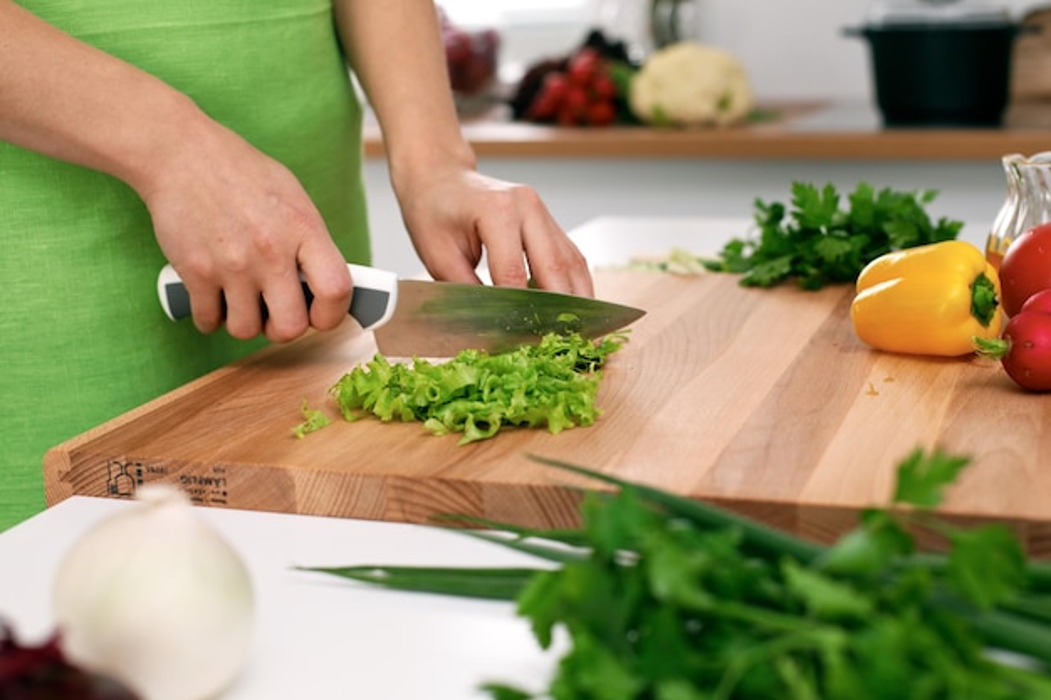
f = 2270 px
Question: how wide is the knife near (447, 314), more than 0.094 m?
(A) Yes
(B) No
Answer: (B) No

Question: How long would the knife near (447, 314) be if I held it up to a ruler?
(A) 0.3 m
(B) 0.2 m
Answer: (A) 0.3 m

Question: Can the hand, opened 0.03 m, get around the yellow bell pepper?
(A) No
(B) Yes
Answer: (A) No

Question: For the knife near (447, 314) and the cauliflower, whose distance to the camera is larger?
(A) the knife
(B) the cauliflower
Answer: (B) the cauliflower

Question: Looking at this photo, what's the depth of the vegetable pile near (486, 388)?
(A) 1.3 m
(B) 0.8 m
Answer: (A) 1.3 m

